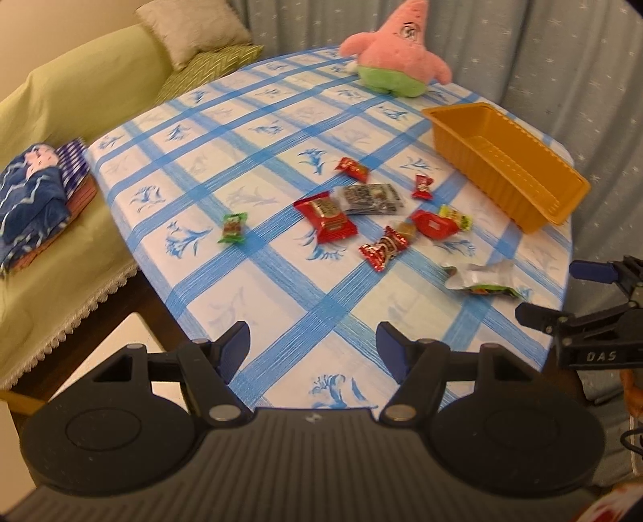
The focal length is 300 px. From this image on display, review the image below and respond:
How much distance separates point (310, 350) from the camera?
264 mm

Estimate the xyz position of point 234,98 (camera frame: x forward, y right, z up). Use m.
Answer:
(0.558, -0.165, 0.330)

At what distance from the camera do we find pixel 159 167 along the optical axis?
1.376 ft

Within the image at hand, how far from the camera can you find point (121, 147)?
458 mm

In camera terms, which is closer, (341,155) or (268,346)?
(268,346)

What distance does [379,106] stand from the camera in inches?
21.52

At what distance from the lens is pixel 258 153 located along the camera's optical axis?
1.438 feet

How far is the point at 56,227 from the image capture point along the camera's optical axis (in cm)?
69.8

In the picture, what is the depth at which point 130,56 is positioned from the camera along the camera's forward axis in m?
0.924

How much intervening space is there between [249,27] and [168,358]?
156.5 cm

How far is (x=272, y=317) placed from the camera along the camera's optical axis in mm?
283

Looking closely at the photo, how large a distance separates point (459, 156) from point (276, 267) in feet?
1.072

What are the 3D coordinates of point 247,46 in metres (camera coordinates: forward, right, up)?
(1.064, -0.285, 0.911)

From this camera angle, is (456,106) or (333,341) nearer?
(333,341)

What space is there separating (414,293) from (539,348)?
0.170 metres

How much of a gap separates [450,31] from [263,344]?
100.3 cm

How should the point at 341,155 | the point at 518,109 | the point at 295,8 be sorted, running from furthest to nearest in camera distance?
the point at 295,8
the point at 518,109
the point at 341,155

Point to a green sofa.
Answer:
(60,100)
